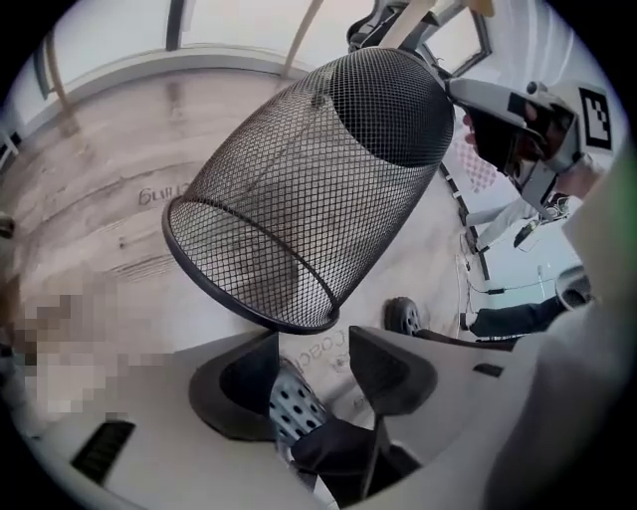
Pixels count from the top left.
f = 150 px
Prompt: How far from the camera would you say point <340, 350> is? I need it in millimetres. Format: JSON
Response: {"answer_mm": 293}

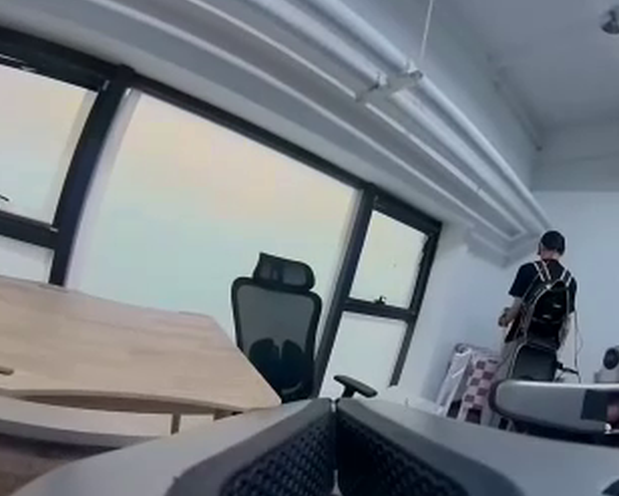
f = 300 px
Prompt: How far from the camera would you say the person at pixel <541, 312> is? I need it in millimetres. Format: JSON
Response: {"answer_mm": 1651}

